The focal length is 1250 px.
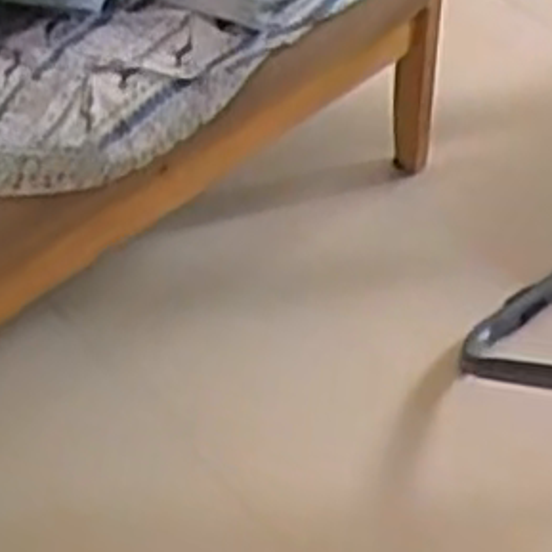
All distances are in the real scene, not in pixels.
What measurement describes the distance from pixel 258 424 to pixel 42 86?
429 millimetres

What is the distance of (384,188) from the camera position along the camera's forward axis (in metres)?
1.498

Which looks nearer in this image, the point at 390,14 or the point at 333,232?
the point at 390,14

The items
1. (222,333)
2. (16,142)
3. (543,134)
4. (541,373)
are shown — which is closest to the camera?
(16,142)

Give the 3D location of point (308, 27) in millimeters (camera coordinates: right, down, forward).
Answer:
(29, -221, 1103)

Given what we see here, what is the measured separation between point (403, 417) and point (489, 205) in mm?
373

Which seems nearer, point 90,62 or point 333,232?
point 90,62

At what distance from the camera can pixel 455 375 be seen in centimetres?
128.1

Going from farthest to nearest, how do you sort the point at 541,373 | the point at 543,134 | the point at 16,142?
1. the point at 543,134
2. the point at 541,373
3. the point at 16,142

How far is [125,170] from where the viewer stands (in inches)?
40.31

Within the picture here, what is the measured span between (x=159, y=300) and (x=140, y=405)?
12.1cm

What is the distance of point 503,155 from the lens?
1571 mm

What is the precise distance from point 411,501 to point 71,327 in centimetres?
38.1

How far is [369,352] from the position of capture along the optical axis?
4.287 feet

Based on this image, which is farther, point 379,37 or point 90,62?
point 379,37

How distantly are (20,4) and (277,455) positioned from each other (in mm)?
506

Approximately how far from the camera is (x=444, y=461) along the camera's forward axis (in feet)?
4.143

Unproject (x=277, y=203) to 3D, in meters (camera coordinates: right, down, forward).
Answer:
(0.002, -0.086, 1.472)

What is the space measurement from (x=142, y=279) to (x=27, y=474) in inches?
9.60

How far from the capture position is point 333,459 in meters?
1.258

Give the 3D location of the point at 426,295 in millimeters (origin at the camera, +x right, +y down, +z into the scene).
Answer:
(163, 20, 1357)

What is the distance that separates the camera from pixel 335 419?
127.1 centimetres

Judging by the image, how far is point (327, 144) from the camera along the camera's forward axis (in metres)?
1.470
